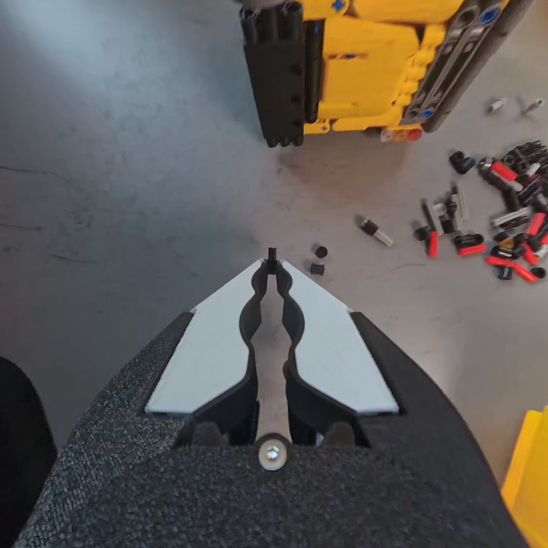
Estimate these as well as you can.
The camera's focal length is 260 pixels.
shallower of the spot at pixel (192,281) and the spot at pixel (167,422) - The spot at pixel (167,422).
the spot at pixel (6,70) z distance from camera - 17.9 centimeters.
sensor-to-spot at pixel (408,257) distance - 17.1 centimeters.
